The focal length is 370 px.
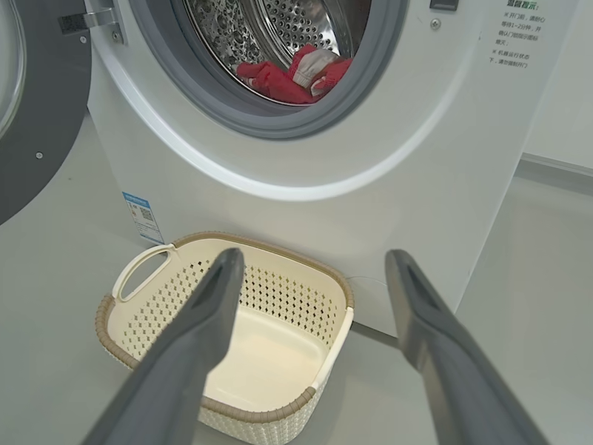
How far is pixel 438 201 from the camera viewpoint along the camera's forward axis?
35.5 cm

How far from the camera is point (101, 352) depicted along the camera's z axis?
524 millimetres

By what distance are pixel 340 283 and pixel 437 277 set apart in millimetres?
112

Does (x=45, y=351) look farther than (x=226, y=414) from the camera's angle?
Yes

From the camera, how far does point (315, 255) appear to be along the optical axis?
0.485 meters

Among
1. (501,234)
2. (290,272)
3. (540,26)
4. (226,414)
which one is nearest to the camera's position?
(540,26)

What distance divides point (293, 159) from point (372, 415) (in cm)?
33.2

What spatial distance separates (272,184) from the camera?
1.525ft

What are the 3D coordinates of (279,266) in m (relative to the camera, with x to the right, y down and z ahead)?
(-0.024, 0.062, 0.508)

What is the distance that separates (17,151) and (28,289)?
34.8cm

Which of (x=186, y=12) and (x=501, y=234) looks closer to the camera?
(x=186, y=12)

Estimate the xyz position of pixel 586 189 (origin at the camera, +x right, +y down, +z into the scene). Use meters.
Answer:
(0.682, -0.078, 0.836)

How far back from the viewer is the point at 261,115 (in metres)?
0.423

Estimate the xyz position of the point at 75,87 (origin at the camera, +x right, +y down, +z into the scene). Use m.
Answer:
(-0.250, -0.152, 0.409)

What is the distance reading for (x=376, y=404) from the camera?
464mm

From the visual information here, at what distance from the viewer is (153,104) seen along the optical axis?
18.94 inches

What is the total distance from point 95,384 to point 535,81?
595 mm

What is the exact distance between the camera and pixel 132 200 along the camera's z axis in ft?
2.008

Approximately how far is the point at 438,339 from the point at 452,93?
277mm

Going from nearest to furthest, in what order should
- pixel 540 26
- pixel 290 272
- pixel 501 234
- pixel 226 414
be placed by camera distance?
pixel 540 26 → pixel 226 414 → pixel 290 272 → pixel 501 234

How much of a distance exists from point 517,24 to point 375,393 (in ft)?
1.413

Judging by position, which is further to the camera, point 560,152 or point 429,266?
point 560,152

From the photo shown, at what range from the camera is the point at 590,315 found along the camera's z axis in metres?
0.571
